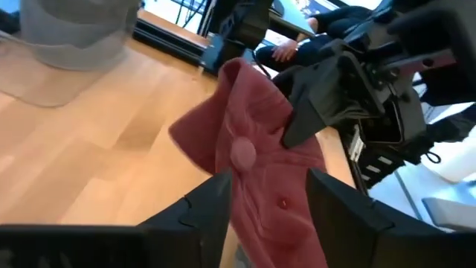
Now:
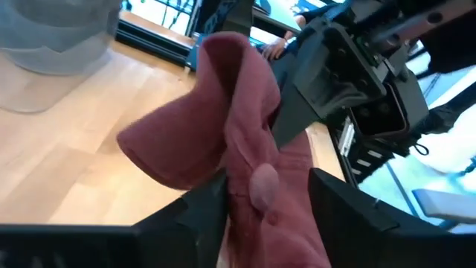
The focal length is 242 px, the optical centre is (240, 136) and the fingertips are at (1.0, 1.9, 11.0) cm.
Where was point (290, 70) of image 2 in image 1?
[308, 84]
